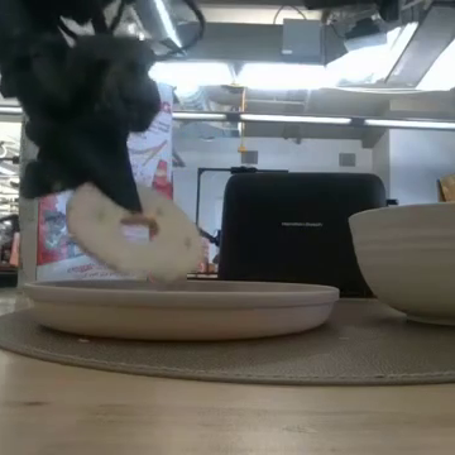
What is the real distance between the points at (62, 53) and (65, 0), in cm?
9.1
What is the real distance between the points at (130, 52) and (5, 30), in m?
0.117
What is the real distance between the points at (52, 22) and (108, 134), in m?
0.105
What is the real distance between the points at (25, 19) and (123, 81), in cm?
7.7
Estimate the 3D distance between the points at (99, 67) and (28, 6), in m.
0.100
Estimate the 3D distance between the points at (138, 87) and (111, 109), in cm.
5.4
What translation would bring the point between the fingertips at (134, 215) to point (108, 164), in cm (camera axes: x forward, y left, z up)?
-1.3, 1.6, 3.8
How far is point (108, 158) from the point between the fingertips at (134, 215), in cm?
4.7
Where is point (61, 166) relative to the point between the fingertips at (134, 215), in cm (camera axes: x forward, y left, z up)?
-0.9, 5.3, 3.7
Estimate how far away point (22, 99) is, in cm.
30.8
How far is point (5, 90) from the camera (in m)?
0.319
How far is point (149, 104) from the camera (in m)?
0.367
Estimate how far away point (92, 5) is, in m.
0.323
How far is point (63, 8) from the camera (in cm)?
32.3
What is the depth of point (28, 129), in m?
0.318
